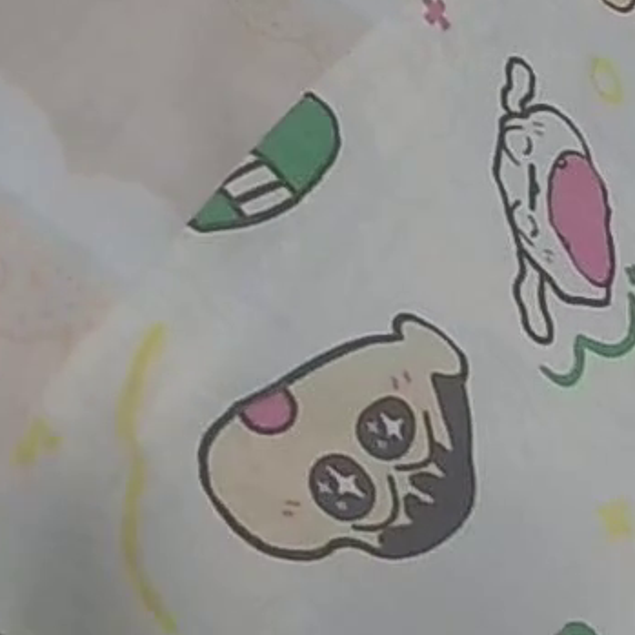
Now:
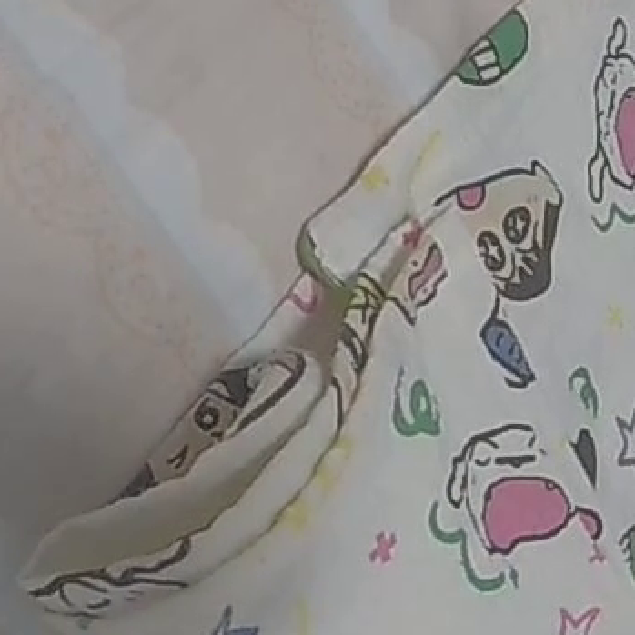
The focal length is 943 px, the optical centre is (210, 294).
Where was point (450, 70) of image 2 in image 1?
[187, 217]
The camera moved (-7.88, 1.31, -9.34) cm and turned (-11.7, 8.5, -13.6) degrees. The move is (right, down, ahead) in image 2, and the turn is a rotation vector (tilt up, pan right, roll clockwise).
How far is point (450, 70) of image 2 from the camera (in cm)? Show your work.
Same point in image 1: (187, 217)
Lens distortion: too large to triangulate
Depth by eye ≈ 23.7 cm
